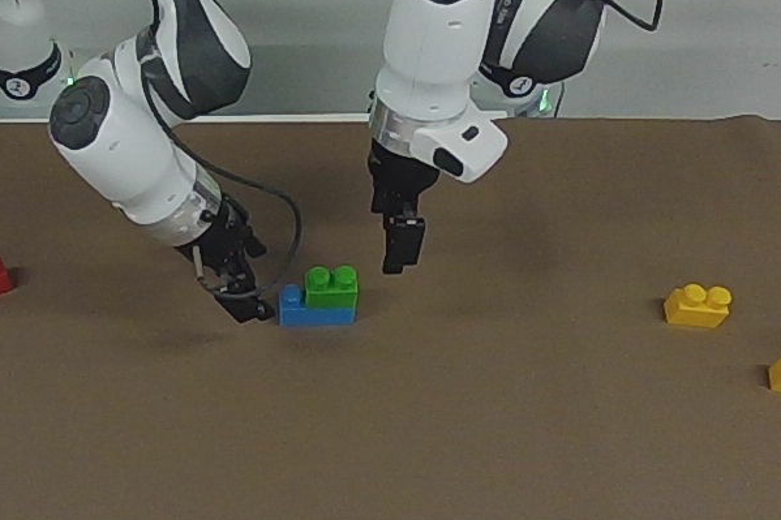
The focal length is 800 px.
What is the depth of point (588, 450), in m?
0.94
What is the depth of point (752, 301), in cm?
106.1
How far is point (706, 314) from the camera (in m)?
1.02
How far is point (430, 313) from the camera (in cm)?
104.6
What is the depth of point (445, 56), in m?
0.67
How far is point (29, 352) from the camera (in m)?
1.00
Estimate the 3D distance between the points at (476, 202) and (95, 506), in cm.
66.3
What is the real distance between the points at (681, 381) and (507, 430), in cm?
23.6
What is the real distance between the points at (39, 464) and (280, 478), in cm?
27.7
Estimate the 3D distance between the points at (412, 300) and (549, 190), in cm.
29.2
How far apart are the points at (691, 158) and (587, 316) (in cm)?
36.4
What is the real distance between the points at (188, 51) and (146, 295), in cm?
40.2
